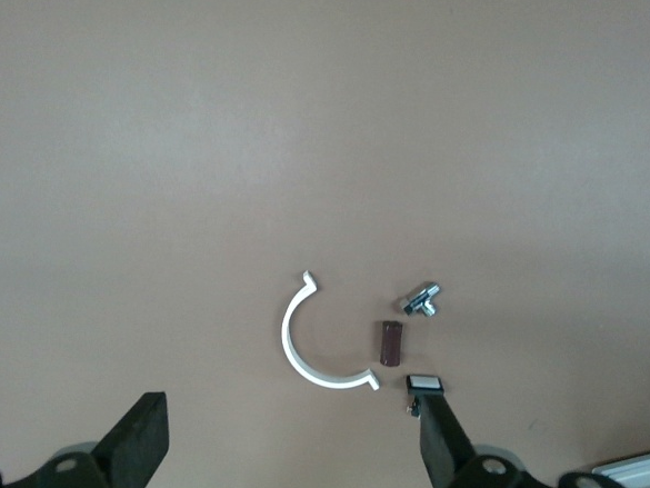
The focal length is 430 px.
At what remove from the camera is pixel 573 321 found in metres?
0.619

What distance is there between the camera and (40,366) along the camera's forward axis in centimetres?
66.4

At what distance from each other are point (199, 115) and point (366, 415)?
0.504 meters

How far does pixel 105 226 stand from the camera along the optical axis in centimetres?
63.0

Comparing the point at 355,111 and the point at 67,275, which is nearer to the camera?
the point at 355,111

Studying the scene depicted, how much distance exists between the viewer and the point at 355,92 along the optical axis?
590 millimetres

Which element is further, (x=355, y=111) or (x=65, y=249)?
(x=65, y=249)

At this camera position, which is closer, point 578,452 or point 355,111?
point 355,111

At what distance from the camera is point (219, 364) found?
0.650 metres

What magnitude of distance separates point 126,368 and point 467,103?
24.98 inches

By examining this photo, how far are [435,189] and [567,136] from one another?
0.189m

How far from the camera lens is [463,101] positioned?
0.585 meters

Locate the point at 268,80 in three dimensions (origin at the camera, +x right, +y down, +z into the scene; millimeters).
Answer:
(-78, -223, 593)

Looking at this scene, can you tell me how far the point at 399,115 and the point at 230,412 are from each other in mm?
509

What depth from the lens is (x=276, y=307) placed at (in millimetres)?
635

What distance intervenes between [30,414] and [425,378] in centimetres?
62.8

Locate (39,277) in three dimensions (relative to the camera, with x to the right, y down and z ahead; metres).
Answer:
(-0.434, 0.051, 0.645)

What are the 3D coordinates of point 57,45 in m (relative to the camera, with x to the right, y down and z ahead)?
(-0.373, -0.277, 0.598)

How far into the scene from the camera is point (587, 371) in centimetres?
62.9

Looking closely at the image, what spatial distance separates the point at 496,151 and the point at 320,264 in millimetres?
288

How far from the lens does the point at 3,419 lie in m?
0.678
